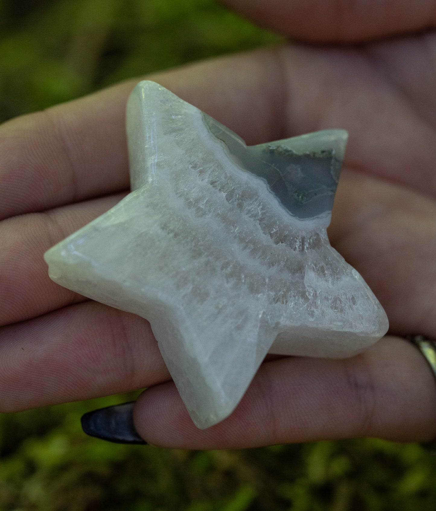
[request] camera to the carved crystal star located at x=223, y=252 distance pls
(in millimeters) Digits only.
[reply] 129
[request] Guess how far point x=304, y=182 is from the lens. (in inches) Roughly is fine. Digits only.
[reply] 5
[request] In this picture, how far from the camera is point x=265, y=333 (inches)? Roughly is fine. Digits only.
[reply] 5
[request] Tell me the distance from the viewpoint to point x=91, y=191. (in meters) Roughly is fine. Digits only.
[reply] 0.15
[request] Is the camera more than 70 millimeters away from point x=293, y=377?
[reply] yes
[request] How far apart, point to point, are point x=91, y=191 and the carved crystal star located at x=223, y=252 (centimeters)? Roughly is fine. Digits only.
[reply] 4
